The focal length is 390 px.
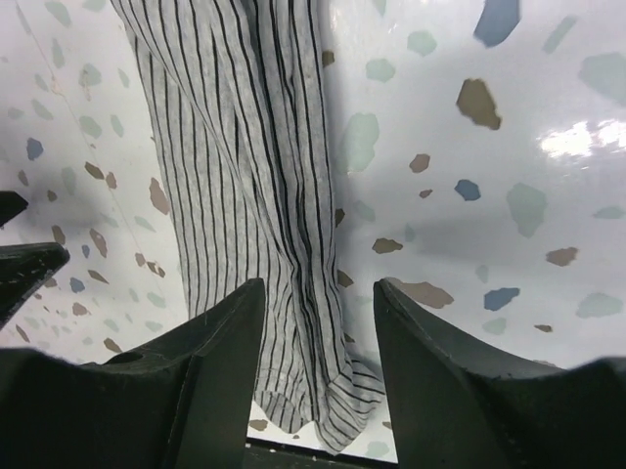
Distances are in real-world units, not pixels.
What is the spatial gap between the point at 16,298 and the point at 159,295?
7.6cm

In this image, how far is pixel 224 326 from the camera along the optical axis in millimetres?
95

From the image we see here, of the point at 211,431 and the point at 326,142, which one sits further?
the point at 326,142

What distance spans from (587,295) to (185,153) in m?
0.178

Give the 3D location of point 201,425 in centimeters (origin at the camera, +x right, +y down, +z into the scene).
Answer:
(-2.3, 3.6, 7.4)

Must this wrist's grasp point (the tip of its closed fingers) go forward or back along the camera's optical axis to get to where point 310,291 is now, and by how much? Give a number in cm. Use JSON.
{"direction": "forward", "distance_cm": 3.1}

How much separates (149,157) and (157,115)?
32mm

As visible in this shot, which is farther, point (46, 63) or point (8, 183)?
point (8, 183)

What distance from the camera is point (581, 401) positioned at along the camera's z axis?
1.41 inches

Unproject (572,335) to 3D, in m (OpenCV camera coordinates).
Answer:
(0.102, 0.039, 0.155)

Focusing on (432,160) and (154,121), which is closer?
(432,160)

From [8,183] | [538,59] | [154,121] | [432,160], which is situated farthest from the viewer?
[8,183]

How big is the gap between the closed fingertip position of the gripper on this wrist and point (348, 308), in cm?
4.8

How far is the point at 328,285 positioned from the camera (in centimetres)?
17.8

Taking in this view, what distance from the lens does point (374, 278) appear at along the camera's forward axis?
7.05 inches

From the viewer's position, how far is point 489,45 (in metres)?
0.122

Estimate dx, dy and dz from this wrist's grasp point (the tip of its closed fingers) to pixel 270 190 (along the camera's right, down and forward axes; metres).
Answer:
(-0.018, -0.038, 0.001)

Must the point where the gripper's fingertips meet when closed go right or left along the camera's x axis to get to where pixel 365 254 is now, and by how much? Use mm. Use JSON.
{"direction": "right", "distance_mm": 22}

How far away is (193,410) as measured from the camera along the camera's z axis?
6.9 centimetres

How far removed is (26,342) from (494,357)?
0.434m

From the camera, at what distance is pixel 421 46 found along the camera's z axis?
12.9 centimetres

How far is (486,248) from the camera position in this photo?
0.152 metres

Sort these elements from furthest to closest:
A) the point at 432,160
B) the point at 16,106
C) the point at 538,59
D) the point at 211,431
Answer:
the point at 16,106, the point at 432,160, the point at 538,59, the point at 211,431

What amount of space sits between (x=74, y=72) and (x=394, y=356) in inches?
8.05

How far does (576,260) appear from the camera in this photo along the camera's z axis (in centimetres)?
14.1

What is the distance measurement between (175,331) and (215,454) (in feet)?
0.096

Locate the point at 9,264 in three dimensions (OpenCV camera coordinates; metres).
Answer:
(-0.151, 0.012, 0.184)
